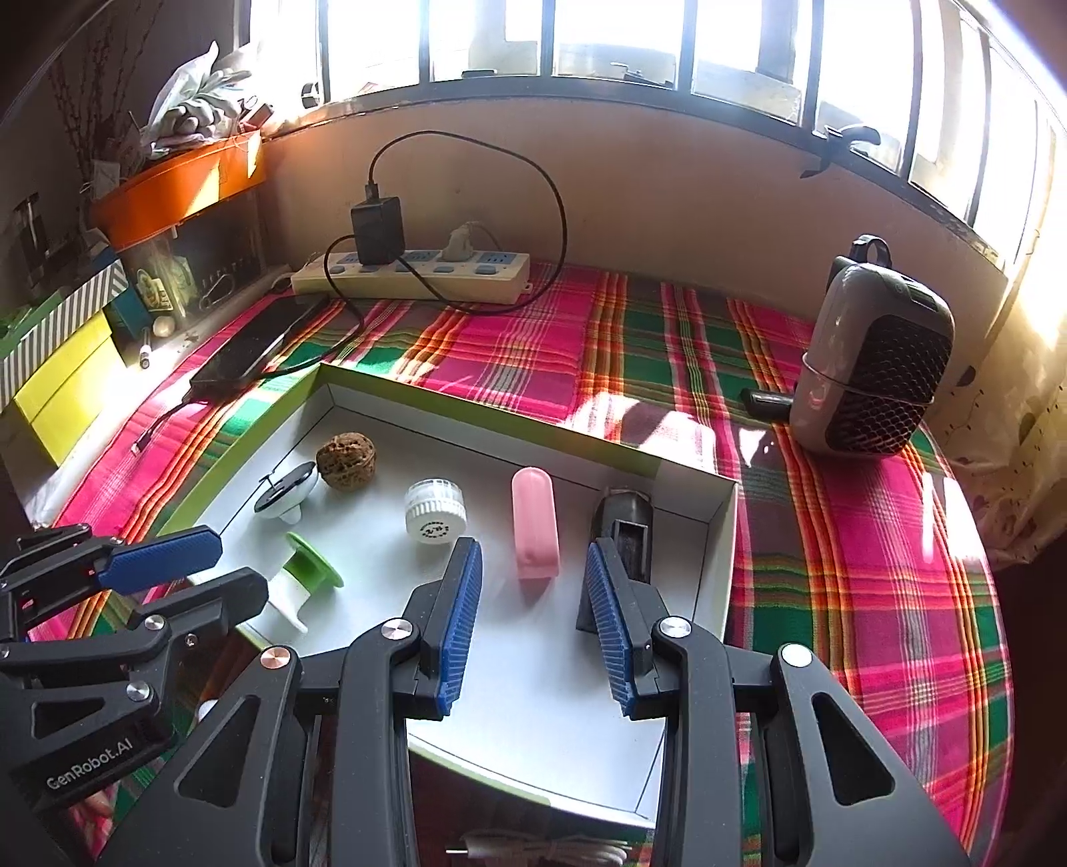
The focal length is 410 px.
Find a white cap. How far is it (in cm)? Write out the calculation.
Pixel: (435, 511)
Endpoints: (405, 511), (466, 511)
Size in pixels = 466 - 405 = 61 px
Actual size ~ 2.6 cm
Distance = focal length * actual size / size in pixels = 410 * 2.6 / 61 = 17.5 cm
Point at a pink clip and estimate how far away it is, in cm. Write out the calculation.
Pixel: (534, 531)
Endpoints: (531, 467), (539, 579)
Size in pixels = sqrt((539 - 531)**2 + (579 - 467)**2) = 112 px
Actual size ~ 4.9 cm
Distance = focal length * actual size / size in pixels = 410 * 4.9 / 112 = 17.9 cm
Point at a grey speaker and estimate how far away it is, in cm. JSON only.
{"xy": [874, 361], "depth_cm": 17.0}
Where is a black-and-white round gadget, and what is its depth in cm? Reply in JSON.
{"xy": [289, 492], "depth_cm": 16.4}
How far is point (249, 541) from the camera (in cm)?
17.5
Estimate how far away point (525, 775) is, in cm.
11.5
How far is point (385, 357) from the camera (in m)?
0.289
